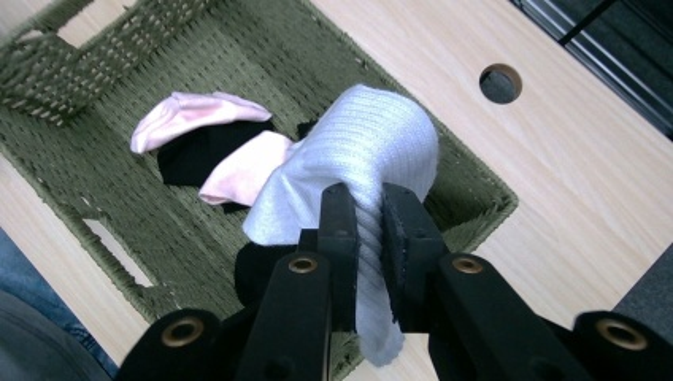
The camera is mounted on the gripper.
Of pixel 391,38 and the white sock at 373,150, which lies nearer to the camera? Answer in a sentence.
Pretty sure it's the white sock at 373,150.

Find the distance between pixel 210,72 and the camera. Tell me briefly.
Depth: 39.4 cm.

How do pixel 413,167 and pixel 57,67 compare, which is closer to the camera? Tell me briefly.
Pixel 413,167.

